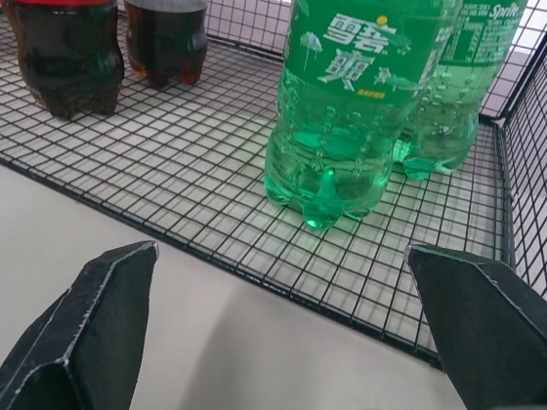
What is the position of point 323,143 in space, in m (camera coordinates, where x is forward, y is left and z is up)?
(0.176, -0.022, 0.028)

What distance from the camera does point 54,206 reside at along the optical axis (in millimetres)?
178

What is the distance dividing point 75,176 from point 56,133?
5.2 centimetres

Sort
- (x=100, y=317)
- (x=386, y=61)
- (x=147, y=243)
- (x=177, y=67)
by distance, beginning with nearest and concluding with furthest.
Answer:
(x=100, y=317), (x=147, y=243), (x=386, y=61), (x=177, y=67)

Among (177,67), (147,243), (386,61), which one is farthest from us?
(177,67)

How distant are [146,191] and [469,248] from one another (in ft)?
0.56

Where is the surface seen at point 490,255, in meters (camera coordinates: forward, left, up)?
(0.204, -0.112, -0.026)

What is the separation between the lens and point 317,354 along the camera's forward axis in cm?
14.2

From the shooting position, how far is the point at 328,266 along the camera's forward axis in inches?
7.04

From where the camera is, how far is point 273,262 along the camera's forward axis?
174mm

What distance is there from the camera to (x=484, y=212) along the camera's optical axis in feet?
0.77

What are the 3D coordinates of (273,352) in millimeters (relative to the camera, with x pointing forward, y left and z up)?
(140, 0, -54)

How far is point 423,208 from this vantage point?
22.9 centimetres

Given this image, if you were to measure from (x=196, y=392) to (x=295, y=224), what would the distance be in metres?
0.10

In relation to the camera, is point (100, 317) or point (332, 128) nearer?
point (100, 317)

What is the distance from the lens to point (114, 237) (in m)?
0.17

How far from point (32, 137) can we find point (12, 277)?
4.36 inches

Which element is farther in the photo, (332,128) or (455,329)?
(332,128)

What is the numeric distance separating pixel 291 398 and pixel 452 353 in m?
0.06

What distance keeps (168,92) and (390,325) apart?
241mm

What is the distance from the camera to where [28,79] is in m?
0.22

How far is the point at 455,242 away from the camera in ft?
0.69

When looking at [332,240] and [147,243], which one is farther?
[332,240]
